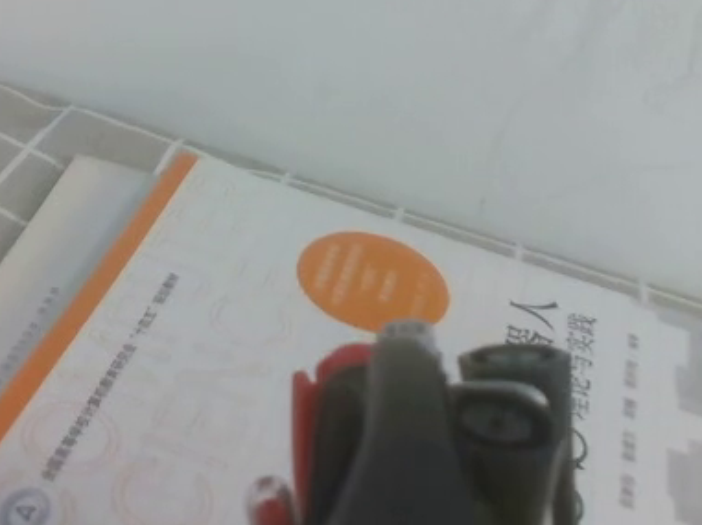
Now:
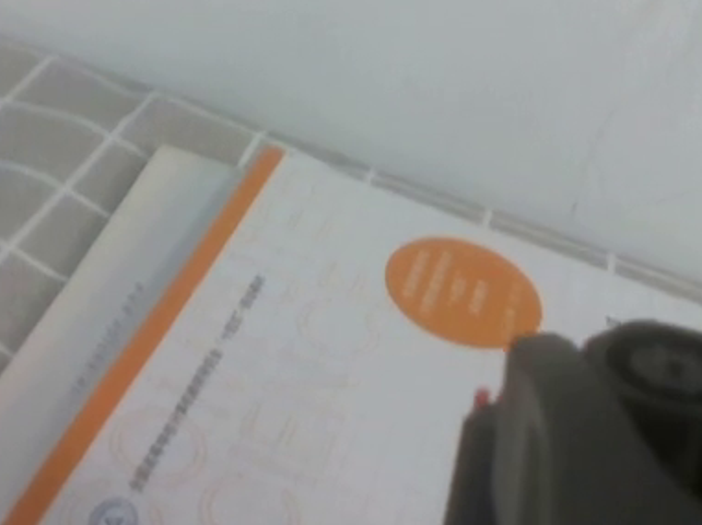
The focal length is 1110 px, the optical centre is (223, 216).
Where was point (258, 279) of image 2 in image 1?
[172, 276]
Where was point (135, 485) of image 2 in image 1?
[47, 475]
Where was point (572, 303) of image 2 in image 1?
[478, 288]
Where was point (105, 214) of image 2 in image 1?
[22, 223]
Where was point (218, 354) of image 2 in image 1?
[131, 348]
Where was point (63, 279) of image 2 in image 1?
out of view
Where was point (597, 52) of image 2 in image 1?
[495, 50]
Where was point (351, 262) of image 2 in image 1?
[263, 257]
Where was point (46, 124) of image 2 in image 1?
out of view
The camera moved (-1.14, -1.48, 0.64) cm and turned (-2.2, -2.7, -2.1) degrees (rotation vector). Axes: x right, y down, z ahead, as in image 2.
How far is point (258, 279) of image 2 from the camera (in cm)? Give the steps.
In image 1: (172, 276)
Lens distortion: small
With the camera's turn undone = (172, 276) rotated by (2.2, 2.7, 2.1) degrees = (223, 232)
Shift in y = 232 - 279 = -47 px
Pixels from centre = 232 - 216 = 16 px
Depth = (focal length × move down - pixels from centre × move ahead) / shift = (1110 × (-1.48) - 16 × 0.64) / (-47) = (-1642.8 - 10.24) / (-47) = -1653.04 / (-47) = 35.2 cm
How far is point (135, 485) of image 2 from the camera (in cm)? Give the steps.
In image 1: (47, 475)
Lens distortion: small
With the camera's turn undone = (47, 475) rotated by (2.2, 2.7, 2.1) degrees = (93, 423)
Shift in y = 423 - 485 = -62 px
Pixels from centre = 423 - 216 = 207 px
Depth = (focal length × move down - pixels from centre × move ahead) / shift = (1110 × (-1.48) - 207 × 0.64) / (-62) = (-1642.8 - 132.48) / (-62) = -1775.28 / (-62) = 28.6 cm
